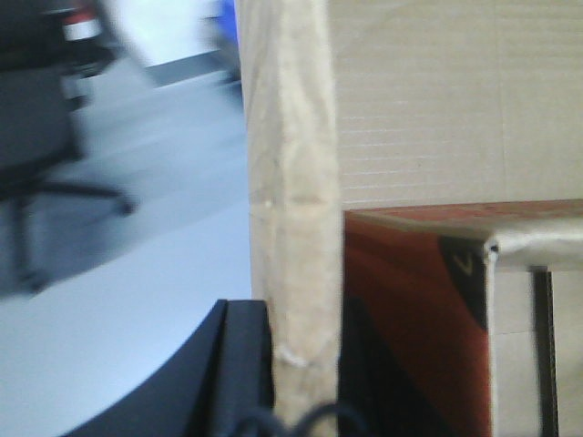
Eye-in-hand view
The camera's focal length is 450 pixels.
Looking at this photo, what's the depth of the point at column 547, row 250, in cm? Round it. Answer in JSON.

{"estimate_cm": 12}

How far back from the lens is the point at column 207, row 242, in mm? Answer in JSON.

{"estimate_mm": 1199}

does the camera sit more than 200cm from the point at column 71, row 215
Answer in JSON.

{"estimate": false}

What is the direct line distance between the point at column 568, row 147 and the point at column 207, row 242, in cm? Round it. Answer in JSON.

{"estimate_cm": 100}

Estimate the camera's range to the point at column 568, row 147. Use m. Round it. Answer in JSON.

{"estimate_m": 0.29}

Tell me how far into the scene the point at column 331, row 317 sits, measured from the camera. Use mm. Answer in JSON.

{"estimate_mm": 82}

